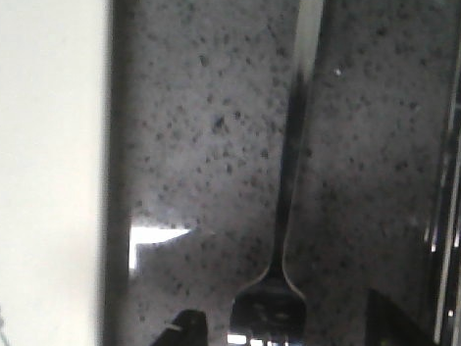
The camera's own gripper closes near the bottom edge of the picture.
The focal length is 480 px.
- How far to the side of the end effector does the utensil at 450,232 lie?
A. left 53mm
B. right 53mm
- B. right 53mm
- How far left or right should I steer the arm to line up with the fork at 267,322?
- left 8mm
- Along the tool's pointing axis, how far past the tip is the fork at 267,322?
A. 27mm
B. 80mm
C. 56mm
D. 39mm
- D. 39mm
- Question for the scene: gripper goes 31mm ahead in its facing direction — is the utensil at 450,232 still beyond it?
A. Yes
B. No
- A. Yes
